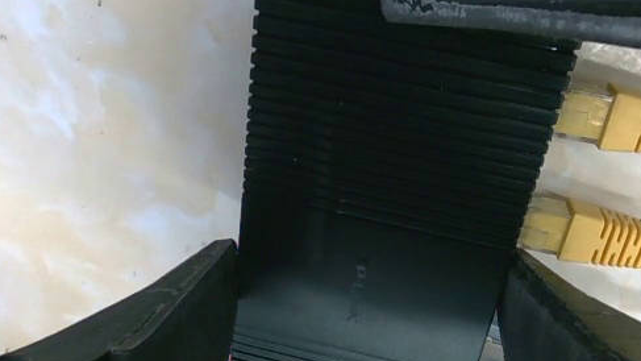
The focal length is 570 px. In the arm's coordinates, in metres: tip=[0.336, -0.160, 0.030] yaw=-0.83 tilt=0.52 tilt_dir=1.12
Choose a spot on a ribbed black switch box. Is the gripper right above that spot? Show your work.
Ribbed black switch box: at (403, 113)
Spot straight below the gripper: (364, 261)
Gap right in the picture ≈ 0.011 m
Gap up in the picture ≈ 0.044 m
Picture right, in the arm's axes = (cos(yaw), sin(yaw)) = (cos(-0.83), sin(-0.83)) = (0.675, -0.738)
Picture up, in the arm's axes = (-sin(yaw), cos(yaw)) = (0.738, 0.675)
Move = gap right × picture right + gap up × picture up = 0.011 × (0.675, -0.738) + 0.044 × (0.738, 0.675) = (0.040, 0.022) m
Goal = tip + move = (0.336, -0.160) + (0.040, 0.022) = (0.376, -0.138) m
Distance to move = √(0.040² + 0.022²) = 0.046 m
Lined up (within 0.02 m)? 0.046 ≥ 0.02, so no
